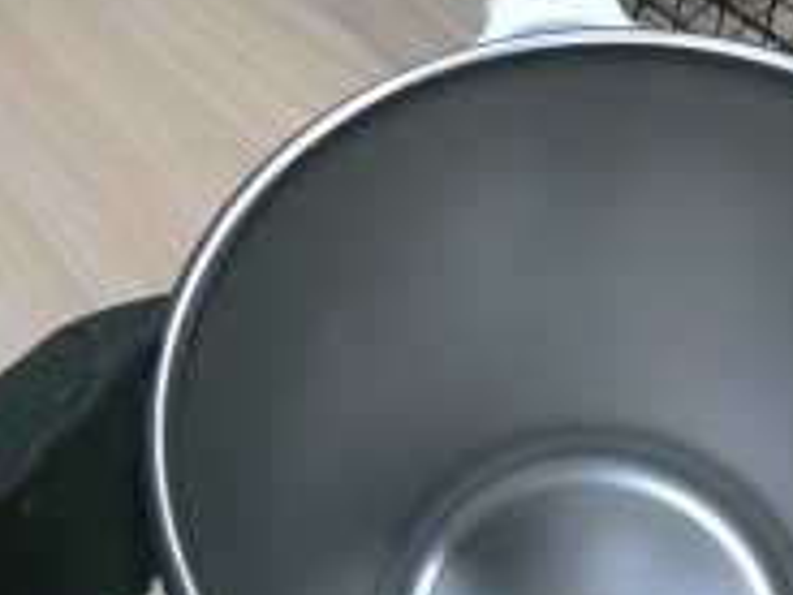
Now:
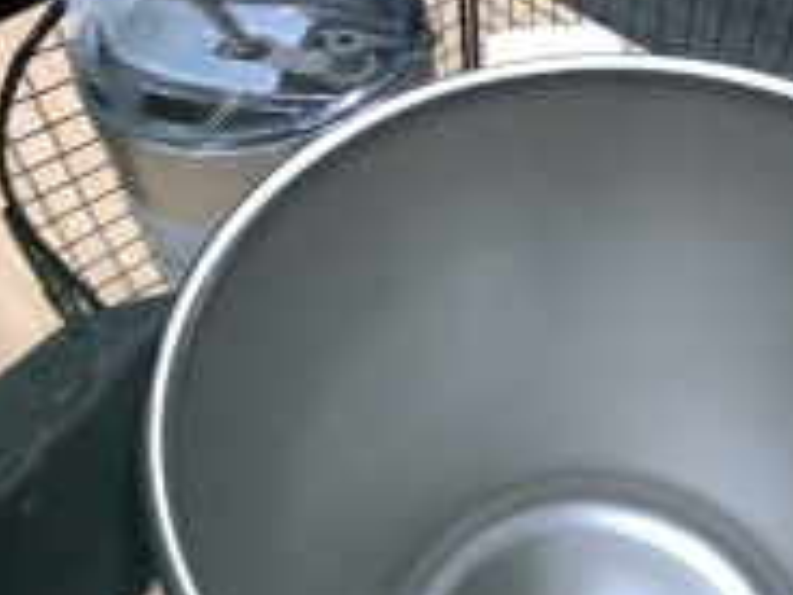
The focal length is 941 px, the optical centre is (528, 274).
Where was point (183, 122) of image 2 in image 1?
out of view
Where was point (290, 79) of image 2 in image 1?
out of view
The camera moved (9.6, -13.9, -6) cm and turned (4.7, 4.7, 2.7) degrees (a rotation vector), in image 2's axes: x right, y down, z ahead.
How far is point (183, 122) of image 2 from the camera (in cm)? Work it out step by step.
Match in image 1: out of view, so can't triangulate
Estimated depth ≈ 20.9 cm
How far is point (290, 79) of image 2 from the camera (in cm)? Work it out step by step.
Match in image 1: out of view, so can't triangulate
Estimated depth ≈ 21.8 cm
